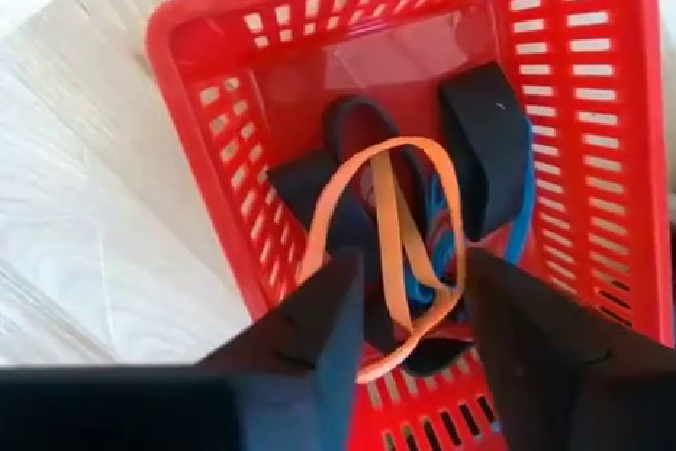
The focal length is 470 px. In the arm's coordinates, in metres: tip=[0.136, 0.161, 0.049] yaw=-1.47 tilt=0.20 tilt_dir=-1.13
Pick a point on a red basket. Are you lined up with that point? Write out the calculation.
Red basket: at (263, 67)
Where the gripper would land: (390, 217)
Error right in the image ≈ -0.035 m
Error up in the image ≈ 0.043 m
Image right, in the arm's axes = (cos(yaw), sin(yaw)) = (cos(-1.47), sin(-1.47)) = (0.101, -0.995)
Image up, in the arm's axes = (-sin(yaw), cos(yaw)) = (0.995, 0.101)
Move = error right × image right + error up × image up = -0.035 × (0.101, -0.995) + 0.043 × (0.995, 0.101) = (0.039, 0.039) m
Target = tip + move = (0.136, 0.161) + (0.039, 0.039) = (0.175, 0.200) m
Length of the move = √(0.039² + 0.039²) = 0.055 m
Lined up (within 0.02 m)? 0.055 ≥ 0.02, so no
